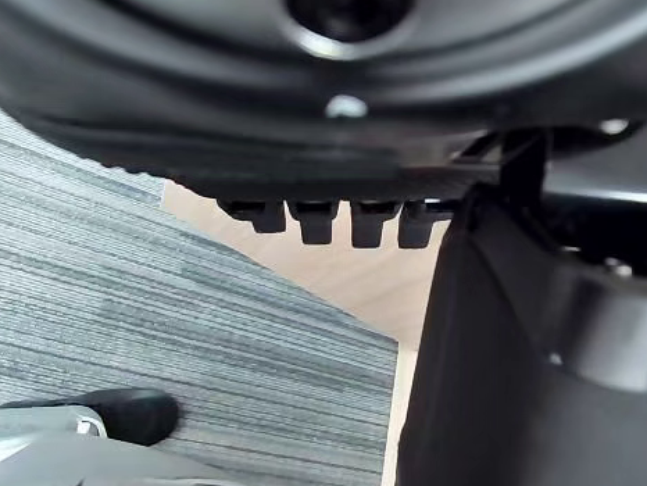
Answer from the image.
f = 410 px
1. Need depth of the thumbs at x=540, y=424 from the camera. Give it in centimetres. Round it. Digits only.
5
2. Need depth of point x=47, y=379 from the camera. Give it in centimetres. Round it. Digits only.
53
3. Need depth of point x=295, y=340 from the camera. Give it in centimetres. Round it. Digits only.
66
4. Need depth of point x=322, y=374 from the camera. Give it in centimetres. Round it. Digits only.
66
5. Need depth of point x=411, y=122 from the camera. Give it in centimetres. Round it. Digits only.
5
6. Need depth of point x=617, y=10 from the camera. Give it in centimetres. Round it. Digits only.
4
7. what's the real distance point x=617, y=10 to the thumbs at x=540, y=424
Give it in centimetres. Round it. Digits only.
4
